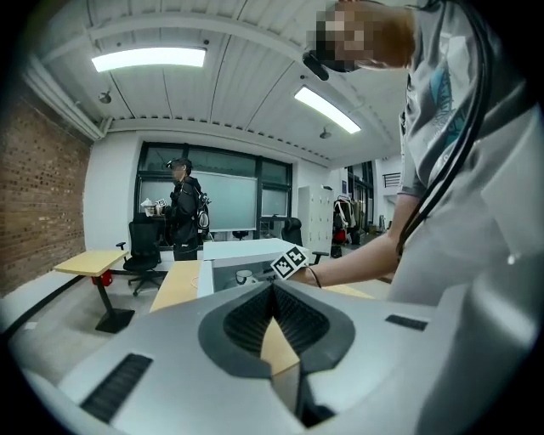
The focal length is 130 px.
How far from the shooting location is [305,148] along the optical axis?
3.100 m

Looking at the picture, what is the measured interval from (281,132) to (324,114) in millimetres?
1276

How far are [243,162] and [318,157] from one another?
2.149m

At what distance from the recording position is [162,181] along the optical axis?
2043mm

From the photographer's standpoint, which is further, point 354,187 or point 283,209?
point 354,187

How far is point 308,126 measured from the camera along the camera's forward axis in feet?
7.148

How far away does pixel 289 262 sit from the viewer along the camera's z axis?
13.66 inches

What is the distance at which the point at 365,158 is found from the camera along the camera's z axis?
269.5cm

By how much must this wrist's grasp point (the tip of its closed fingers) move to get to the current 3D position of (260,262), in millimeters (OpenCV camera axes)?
(-76, 216, 637)

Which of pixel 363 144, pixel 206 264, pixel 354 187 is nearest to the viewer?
pixel 206 264

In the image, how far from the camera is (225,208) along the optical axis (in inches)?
107.97

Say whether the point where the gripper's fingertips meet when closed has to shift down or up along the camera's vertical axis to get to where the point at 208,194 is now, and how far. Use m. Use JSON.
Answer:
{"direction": "up", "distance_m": 0.568}

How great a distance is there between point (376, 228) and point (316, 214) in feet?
13.888

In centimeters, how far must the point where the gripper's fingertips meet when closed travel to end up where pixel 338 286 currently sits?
80.5

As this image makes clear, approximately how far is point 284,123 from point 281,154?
84.5cm

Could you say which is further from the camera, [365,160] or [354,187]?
[354,187]

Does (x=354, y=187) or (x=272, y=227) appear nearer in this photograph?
(x=272, y=227)

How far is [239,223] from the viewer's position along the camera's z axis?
2.919 m

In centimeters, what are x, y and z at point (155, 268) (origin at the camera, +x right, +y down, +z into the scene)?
(-198.3, 86.9, 166.8)

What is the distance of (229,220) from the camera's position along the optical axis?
2809 mm

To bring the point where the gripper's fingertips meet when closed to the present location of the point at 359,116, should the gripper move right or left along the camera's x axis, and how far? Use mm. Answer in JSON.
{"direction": "right", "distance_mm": 1541}

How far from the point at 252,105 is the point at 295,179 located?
2054 mm

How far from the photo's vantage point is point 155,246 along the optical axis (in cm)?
152.6

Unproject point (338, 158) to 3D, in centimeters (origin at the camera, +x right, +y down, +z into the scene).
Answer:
(201.5, -181.1, 340.9)

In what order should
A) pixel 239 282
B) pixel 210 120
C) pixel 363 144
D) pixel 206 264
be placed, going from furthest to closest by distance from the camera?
pixel 363 144
pixel 210 120
pixel 239 282
pixel 206 264

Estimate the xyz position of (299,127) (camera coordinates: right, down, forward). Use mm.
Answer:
(565, -1846, 2264)

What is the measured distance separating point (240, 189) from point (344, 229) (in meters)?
3.236
